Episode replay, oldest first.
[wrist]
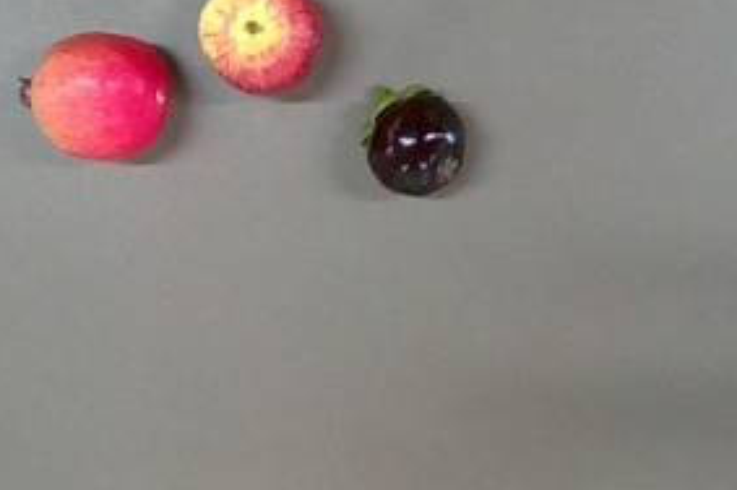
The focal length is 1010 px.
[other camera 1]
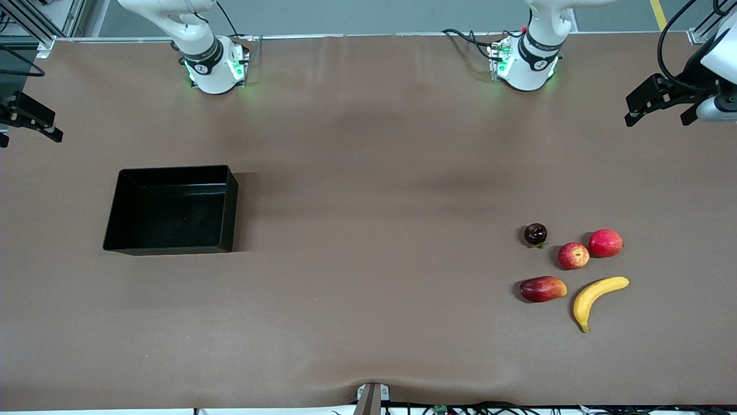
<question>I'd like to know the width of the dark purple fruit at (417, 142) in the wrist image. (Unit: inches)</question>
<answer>2.3 inches.</answer>
